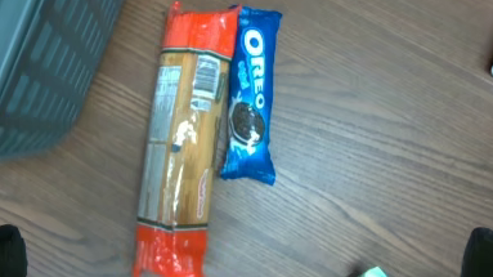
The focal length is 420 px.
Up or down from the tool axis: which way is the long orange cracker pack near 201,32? Down.
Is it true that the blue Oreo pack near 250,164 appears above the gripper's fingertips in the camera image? Yes.
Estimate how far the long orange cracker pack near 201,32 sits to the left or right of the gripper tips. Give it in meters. Left by 0.040m.
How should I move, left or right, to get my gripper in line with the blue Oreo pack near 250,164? Right.
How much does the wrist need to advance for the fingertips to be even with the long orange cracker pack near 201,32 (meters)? 0.359m.
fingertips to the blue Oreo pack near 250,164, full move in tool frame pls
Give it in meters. Right by 0.012m / down by 0.180m / forward by 0.298m.
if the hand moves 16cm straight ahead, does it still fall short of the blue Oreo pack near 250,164 Yes.
